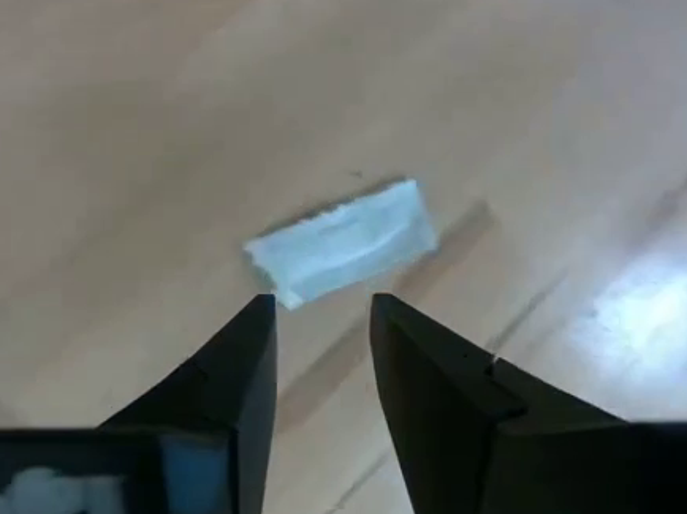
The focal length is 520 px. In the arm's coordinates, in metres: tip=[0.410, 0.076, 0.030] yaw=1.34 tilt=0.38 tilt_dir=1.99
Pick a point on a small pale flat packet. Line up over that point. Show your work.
Small pale flat packet: at (341, 241)
Spot straight below the gripper: (284, 282)
Gap right in the image ≈ 0.017 m
Gap up in the image ≈ 0.011 m
Image right, in the arm's axes = (cos(yaw), sin(yaw)) = (cos(1.34), sin(1.34)) = (0.229, 0.973)
Image up, in the arm's axes = (-sin(yaw), cos(yaw)) = (-0.973, 0.229)
Move = gap right × image right + gap up × image up = 0.017 × (0.229, 0.973) + 0.011 × (-0.973, 0.229) = (-0.007, 0.019) m
Target = tip + move = (0.410, 0.076) + (-0.007, 0.019) = (0.403, 0.095) m
Distance to move = √((-0.007)² + 0.019²) = 0.02025 m
Lined up already (within 0.02 m)? 0.02025 ≥ 0.02, so no
